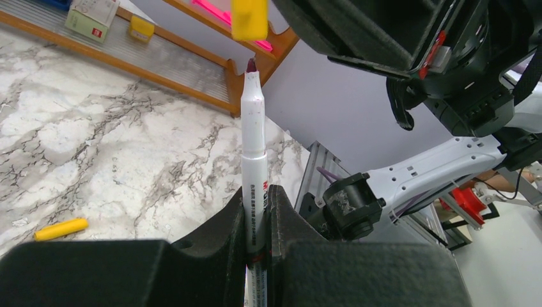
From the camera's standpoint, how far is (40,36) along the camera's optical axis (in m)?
0.385

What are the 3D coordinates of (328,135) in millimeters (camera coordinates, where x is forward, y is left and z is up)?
(737, -147, 58)

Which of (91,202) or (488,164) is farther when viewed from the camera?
(488,164)

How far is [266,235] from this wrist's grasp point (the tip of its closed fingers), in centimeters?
6.8

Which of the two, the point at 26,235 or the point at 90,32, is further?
the point at 90,32

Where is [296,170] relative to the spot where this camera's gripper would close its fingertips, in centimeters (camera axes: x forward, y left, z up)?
(46.7, -5.8, -1.1)

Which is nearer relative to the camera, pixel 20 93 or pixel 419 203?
pixel 20 93

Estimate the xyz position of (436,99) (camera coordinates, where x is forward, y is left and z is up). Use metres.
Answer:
(0.235, -0.139, 0.049)

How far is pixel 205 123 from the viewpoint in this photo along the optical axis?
1.722 ft

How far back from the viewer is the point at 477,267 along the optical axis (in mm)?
2233

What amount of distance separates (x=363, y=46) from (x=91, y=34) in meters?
0.500

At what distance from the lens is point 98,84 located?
1.382 ft

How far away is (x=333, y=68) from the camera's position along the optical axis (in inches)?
25.44

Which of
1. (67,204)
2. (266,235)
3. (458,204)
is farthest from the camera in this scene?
(458,204)

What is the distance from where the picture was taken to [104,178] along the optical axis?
1.106 feet

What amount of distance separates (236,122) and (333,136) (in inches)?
11.00

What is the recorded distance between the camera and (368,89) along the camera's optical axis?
651 millimetres

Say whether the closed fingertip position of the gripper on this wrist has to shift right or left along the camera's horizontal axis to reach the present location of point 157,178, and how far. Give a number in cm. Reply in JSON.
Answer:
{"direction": "left", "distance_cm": 15.4}

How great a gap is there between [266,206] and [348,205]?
0.327m

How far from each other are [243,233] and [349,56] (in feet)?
0.292

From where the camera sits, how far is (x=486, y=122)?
0.726 ft

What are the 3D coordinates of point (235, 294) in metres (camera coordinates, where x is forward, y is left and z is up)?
(0.062, 0.008, -0.031)

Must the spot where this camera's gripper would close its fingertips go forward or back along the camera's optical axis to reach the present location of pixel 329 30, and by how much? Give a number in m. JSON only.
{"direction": "back", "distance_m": 0.041}

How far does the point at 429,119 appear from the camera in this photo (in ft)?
2.132

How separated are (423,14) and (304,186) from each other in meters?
0.502

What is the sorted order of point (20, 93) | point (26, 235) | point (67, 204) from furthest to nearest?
point (20, 93) > point (67, 204) > point (26, 235)

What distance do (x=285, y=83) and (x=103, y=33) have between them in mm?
395
